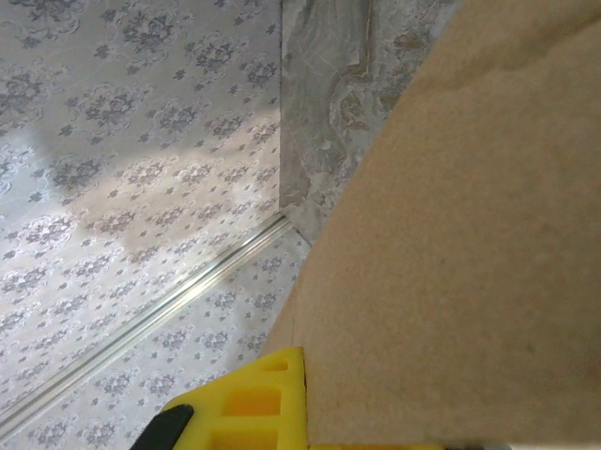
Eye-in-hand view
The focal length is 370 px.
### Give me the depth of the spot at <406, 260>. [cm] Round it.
Roughly 7 cm

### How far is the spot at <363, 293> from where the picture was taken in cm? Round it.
Roughly 8 cm

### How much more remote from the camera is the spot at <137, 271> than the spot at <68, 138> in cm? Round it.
Roughly 26 cm

